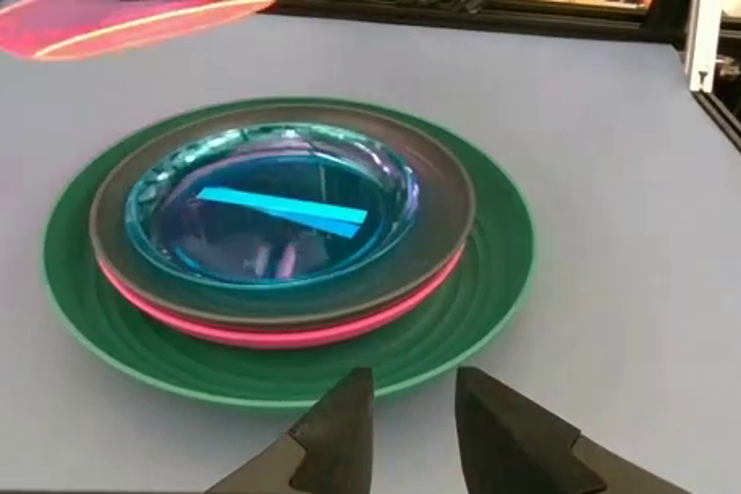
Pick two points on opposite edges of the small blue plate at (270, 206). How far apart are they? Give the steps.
Real size ~ 15.2 cm
Edges: (125, 214), (417, 199)
Size in pixels = sqrt((417 - 125)**2 + (214 - 199)**2) = 292 px
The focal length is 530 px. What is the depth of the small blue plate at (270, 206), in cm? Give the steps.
Depth = focal length * real size / size in pixels = 530 * 15.2 / 292 = 27.6 cm
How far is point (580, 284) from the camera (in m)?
0.293
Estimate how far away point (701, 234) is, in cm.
33.3
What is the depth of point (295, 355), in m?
0.229
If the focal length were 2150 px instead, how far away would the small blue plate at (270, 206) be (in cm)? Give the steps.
Depth = focal length * real size / size in pixels = 2150 * 15.2 / 292 = 111.9 cm
